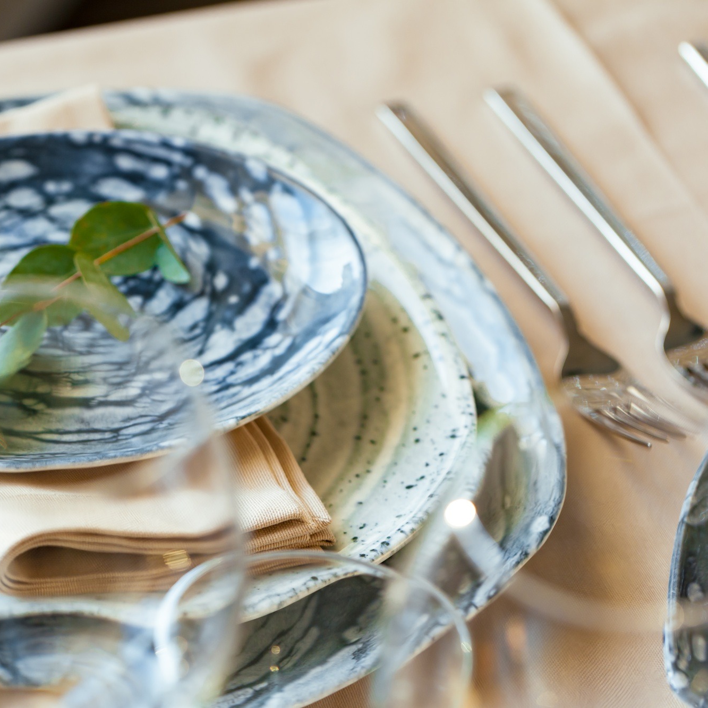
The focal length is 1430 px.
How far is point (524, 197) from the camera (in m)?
0.527
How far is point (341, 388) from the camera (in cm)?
42.9
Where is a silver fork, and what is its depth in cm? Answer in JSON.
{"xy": [580, 357], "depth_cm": 46.2}
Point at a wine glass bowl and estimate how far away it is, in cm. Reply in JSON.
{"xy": [32, 529], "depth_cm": 35.2}
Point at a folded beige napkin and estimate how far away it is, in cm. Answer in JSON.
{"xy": [87, 503], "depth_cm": 36.0}
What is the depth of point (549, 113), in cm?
56.2
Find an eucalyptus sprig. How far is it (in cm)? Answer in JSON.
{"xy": [28, 314], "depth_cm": 37.5}
